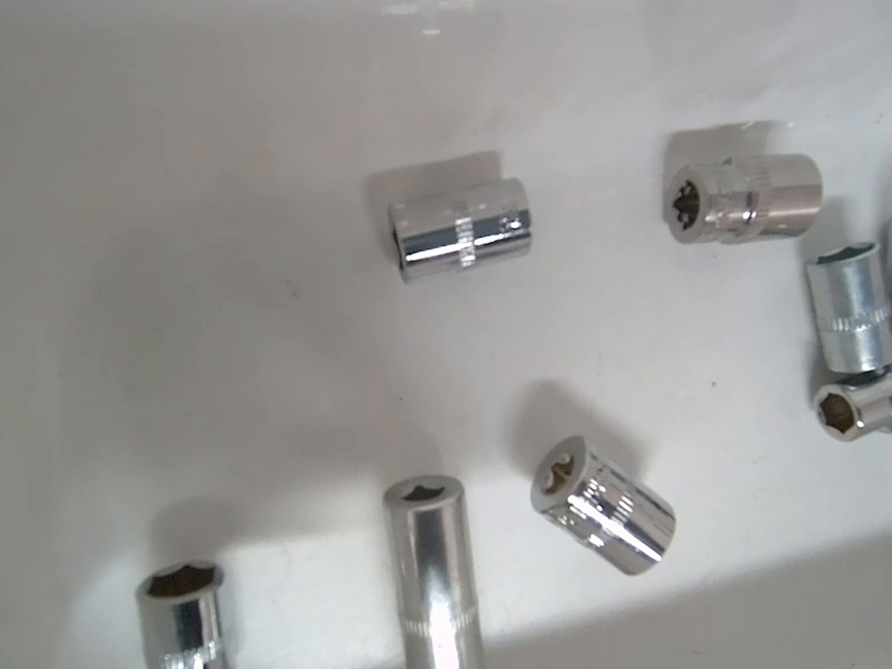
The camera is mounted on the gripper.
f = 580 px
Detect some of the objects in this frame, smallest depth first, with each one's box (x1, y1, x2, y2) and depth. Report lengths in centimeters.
- long silver socket: [389, 179, 532, 282]; 10.4 cm
- long silver socket: [664, 154, 823, 244]; 11.0 cm
- long silver socket: [530, 435, 676, 575]; 11.4 cm

